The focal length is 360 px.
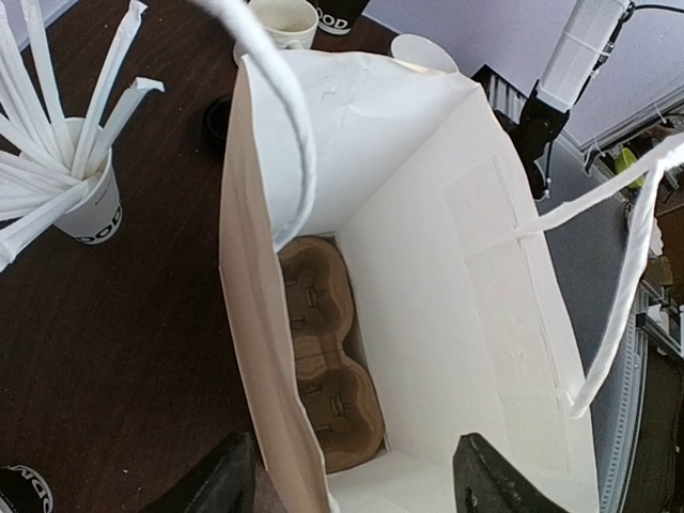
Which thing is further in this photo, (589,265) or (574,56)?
(589,265)

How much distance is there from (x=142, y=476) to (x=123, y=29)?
14.62 inches

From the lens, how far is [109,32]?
0.351 meters

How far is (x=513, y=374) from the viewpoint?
7.40 inches

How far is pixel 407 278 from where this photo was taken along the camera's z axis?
0.894 ft

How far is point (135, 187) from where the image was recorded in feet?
1.076

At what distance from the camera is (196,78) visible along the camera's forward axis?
0.384 metres

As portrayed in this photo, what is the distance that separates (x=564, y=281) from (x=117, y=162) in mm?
665

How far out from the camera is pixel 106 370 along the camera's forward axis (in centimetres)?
27.6

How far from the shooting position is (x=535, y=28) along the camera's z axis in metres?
0.500

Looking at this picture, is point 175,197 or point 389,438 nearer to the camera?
point 389,438

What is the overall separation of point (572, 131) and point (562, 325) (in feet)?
2.325

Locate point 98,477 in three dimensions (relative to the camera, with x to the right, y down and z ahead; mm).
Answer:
(-241, 200, 244)

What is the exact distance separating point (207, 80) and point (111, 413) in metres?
0.394

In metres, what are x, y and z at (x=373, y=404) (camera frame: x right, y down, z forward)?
(0.020, 0.124, 0.310)

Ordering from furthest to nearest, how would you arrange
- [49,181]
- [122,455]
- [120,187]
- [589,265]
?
[589,265]
[120,187]
[122,455]
[49,181]

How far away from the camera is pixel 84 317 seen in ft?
0.917
